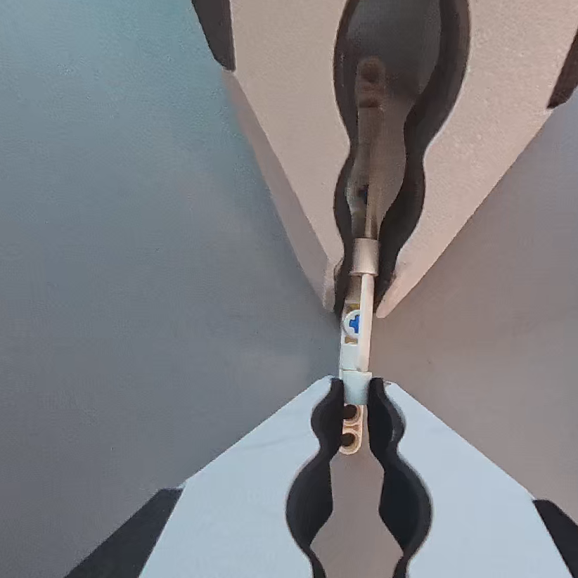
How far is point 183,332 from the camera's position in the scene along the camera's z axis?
164 mm

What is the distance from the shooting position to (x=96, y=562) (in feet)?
0.256

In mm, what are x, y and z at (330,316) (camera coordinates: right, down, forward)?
(12, 10, 164)

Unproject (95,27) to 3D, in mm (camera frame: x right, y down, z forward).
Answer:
(-47, -61, 173)

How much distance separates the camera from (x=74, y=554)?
0.158 metres

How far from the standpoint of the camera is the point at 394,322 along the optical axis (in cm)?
16.4

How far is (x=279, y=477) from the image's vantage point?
0.094 meters

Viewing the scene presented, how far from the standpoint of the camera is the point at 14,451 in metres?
0.161

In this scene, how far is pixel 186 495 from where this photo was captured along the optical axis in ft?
0.299

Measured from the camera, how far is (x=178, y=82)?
0.172 meters

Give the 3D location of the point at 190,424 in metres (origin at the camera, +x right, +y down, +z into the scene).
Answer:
(-0.028, 0.040, 0.162)

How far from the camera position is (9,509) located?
0.159 metres
